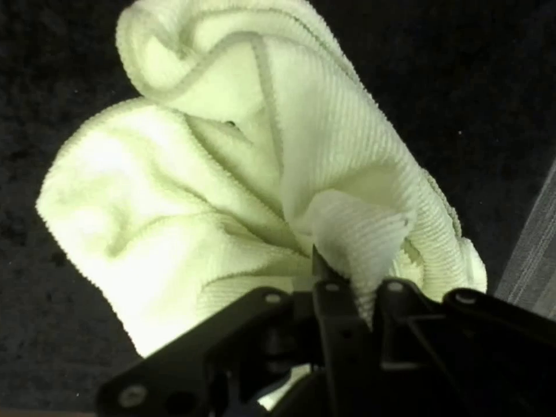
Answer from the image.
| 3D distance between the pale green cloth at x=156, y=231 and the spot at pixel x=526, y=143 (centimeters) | 18.6 |
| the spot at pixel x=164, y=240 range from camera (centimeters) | 18.1 |
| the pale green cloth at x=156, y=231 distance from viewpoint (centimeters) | 18.3 |
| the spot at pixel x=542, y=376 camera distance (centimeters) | 10.4 |
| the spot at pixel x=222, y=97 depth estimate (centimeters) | 17.2 |
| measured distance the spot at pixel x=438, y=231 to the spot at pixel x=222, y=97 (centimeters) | 10.2 |
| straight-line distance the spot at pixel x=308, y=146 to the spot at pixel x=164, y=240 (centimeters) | 7.4 |
